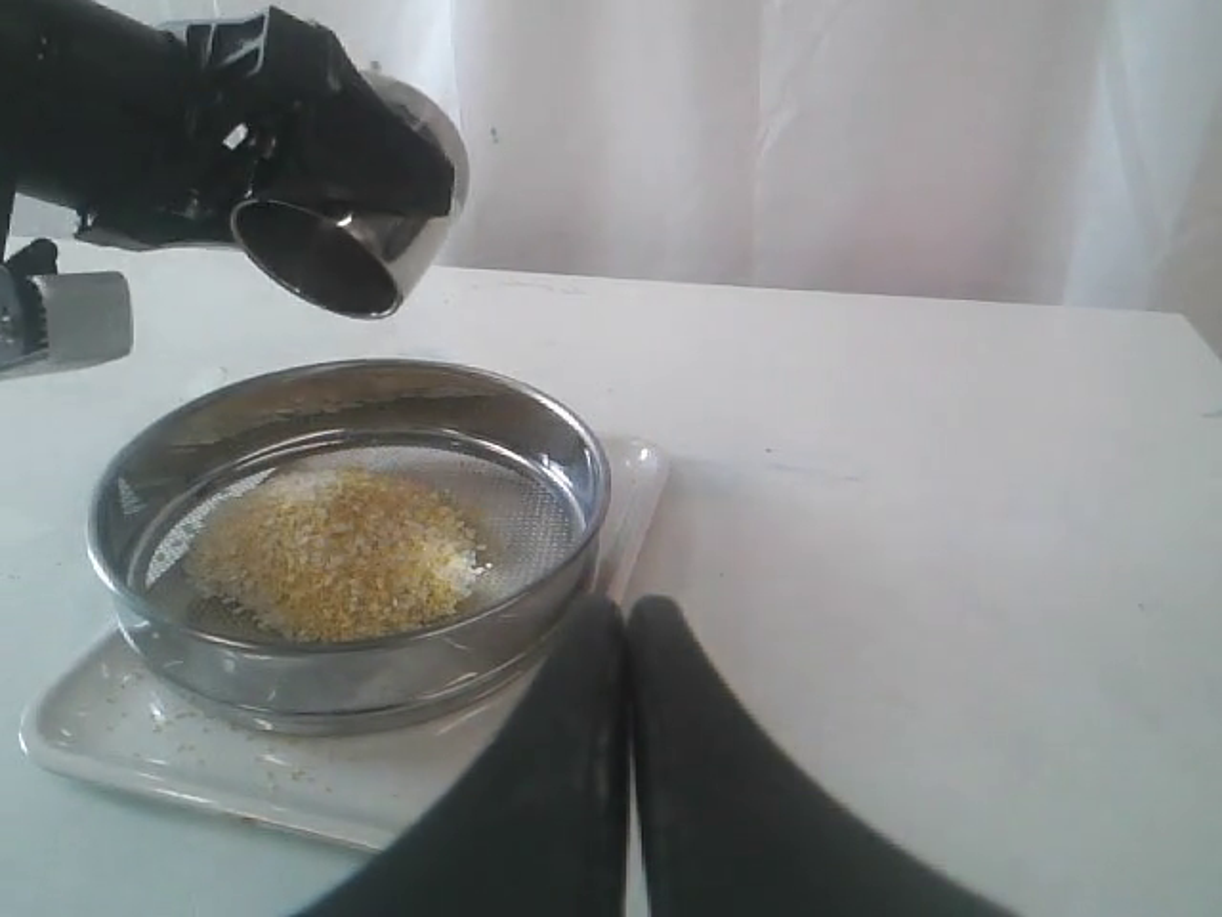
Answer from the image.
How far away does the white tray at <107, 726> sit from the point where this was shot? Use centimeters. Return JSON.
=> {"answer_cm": 33.7}
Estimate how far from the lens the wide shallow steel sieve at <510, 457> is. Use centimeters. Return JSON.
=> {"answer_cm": 46.2}
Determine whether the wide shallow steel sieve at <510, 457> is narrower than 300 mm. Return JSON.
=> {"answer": true}
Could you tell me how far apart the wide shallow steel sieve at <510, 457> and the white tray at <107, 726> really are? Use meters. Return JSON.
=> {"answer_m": 0.201}
